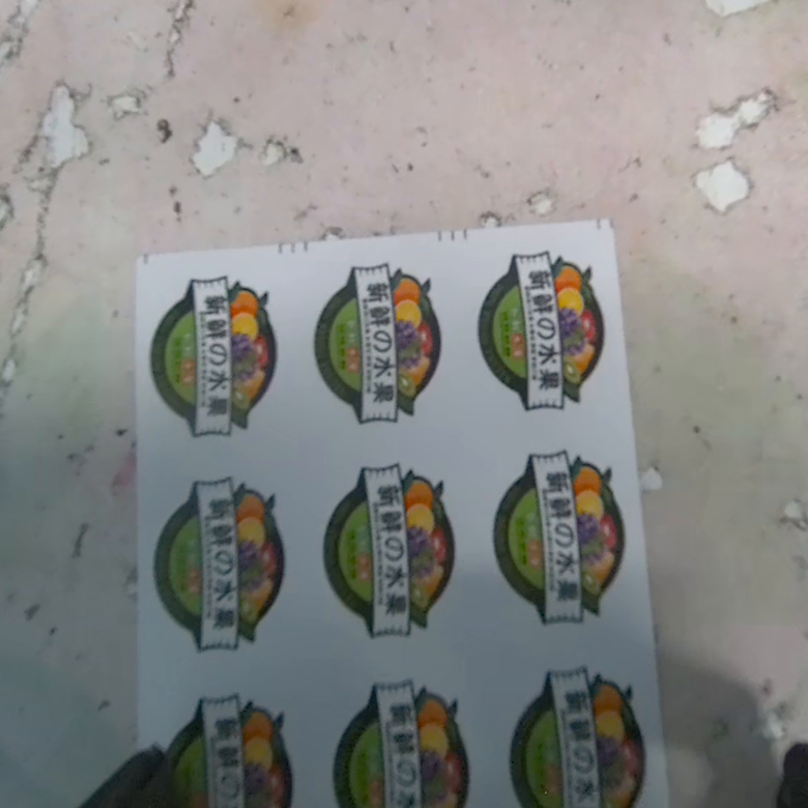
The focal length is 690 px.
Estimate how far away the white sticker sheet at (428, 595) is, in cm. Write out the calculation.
Actual span: about 7.3 cm
Opposite edges: (138, 619), (647, 578)
Apparent span = sqrt((647 - 138)^2 + (619 - 578)^2) = 511 px
Depth = focal length * actual span / apparent span = 690 * 7.3 / 511 = 9.9 cm
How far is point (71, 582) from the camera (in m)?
0.100
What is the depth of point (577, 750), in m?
0.097
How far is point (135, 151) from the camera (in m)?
0.109
